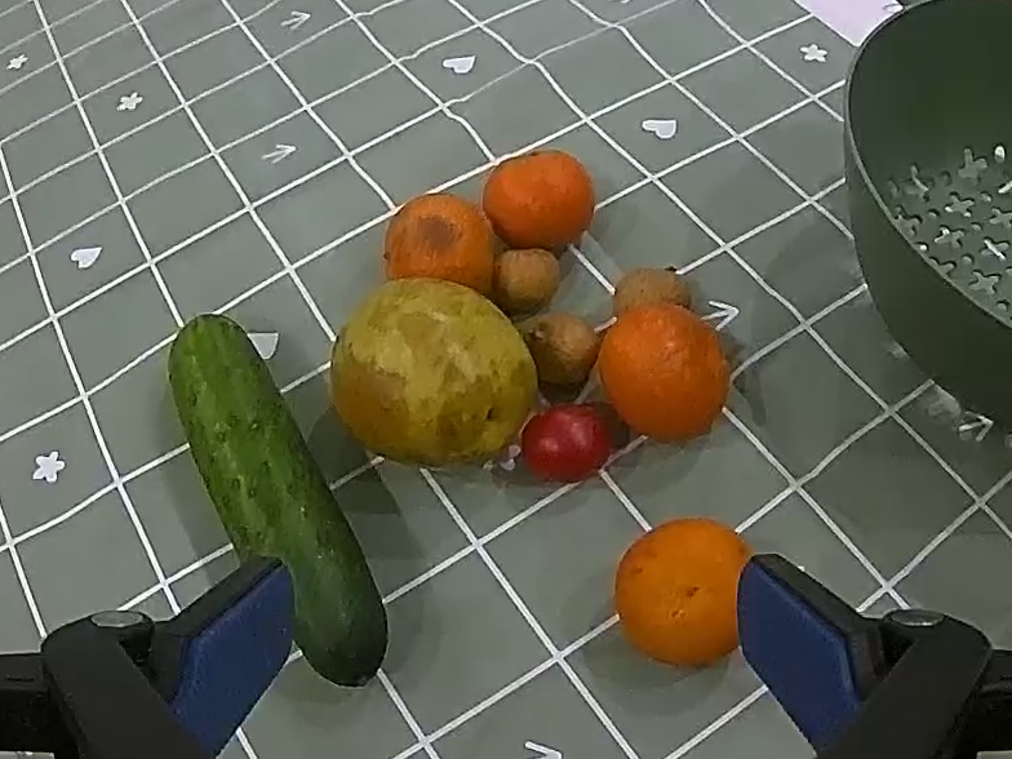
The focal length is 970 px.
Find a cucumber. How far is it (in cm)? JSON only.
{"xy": [274, 493], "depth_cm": 29.3}
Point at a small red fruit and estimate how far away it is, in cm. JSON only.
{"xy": [564, 442], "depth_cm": 31.4}
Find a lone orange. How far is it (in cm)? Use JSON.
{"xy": [680, 590], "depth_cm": 26.7}
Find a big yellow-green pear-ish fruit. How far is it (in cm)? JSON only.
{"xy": [433, 371], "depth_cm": 29.2}
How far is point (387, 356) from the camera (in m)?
0.295
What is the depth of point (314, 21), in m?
0.489
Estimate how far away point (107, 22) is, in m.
0.512
